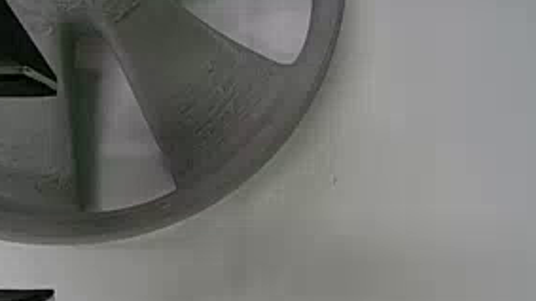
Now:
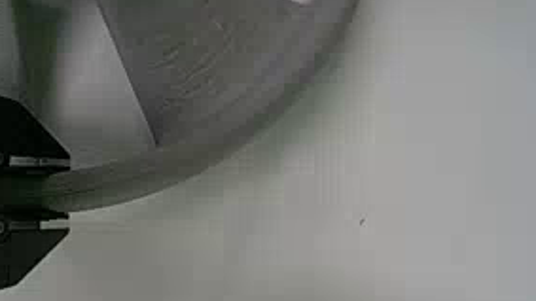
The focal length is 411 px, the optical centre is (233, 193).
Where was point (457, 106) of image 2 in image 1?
[392, 70]
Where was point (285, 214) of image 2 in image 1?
[272, 190]
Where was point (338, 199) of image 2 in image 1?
[311, 168]
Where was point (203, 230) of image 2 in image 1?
[212, 217]
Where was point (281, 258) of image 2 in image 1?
[277, 225]
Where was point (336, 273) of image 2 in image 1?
[323, 226]
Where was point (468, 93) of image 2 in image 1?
[399, 56]
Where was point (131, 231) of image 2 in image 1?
[157, 232]
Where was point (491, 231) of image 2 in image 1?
[441, 164]
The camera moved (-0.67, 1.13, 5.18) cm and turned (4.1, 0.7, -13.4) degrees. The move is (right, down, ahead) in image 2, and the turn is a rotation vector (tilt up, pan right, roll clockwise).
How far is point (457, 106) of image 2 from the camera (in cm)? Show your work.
Same point in image 1: (392, 70)
Lens distortion: small
Corrected for the turn = (392, 70) rotated by (-4.1, -0.7, 13.4) degrees = (404, 140)
Parallax in x = 404 - 457 = -53 px
Pixels from centre = 404 - 233 = 171 px
Depth = (focal length · move right - pixels from centre · move ahead) / parallax = (411 · (-0.67) - 171 · 5.18) / (-53) = (-275.37 - 885.78) / (-53) = -1161.15 / (-53) = 21.9 cm
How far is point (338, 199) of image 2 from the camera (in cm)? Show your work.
Same point in image 1: (311, 168)
Lens distortion: small
Corrected for the turn = (311, 168) rotated by (-4.1, -0.7, 13.4) degrees = (306, 215)
Parallax in x = 306 - 338 = -32 px
Pixels from centre = 306 - 233 = 73 px
Depth = (focal length · move right - pixels from centre · move ahead) / parallax = (411 · (-0.67) - 73 · 5.18) / (-32) = (-275.37 - 378.14) / (-32) = -653.51 / (-32) = 20.4 cm
